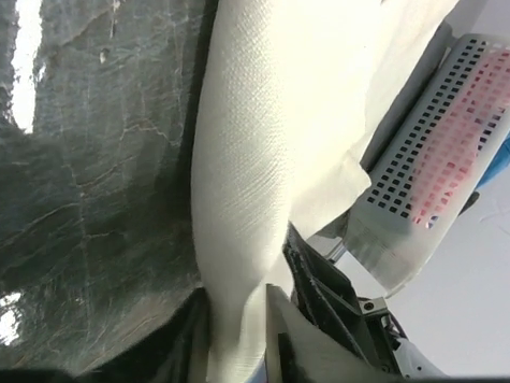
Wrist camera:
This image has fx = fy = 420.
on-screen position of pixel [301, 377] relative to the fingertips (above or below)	below
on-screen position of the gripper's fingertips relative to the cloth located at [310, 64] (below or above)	below
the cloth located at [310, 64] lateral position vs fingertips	right 26 mm
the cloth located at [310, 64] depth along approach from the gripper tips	59 mm
